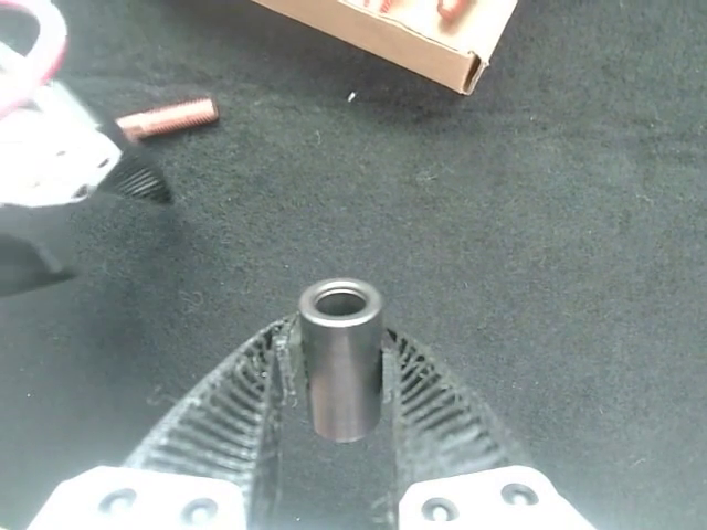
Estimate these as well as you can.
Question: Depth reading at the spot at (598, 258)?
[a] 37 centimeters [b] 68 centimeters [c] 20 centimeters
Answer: [c]

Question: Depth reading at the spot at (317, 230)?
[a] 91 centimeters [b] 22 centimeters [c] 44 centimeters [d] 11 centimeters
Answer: [b]

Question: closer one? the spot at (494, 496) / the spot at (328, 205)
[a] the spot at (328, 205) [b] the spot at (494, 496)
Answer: [b]

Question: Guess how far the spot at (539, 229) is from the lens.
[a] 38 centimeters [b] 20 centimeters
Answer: [b]

